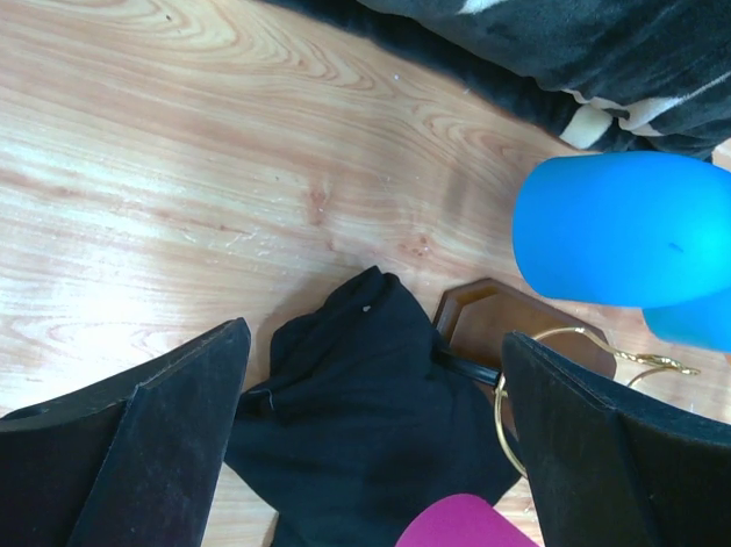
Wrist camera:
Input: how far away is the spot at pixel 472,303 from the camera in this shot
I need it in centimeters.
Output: About 37.3cm.
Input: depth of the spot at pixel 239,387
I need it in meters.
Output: 0.142m from the camera.
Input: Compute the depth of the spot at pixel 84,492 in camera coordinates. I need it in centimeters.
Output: I'd estimate 6.8cm.
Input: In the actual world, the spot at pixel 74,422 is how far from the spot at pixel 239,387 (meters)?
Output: Roughly 0.077m in a straight line.
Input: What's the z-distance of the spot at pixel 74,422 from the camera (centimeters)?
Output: It's about 6.7cm away.
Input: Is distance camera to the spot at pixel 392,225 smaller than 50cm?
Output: yes
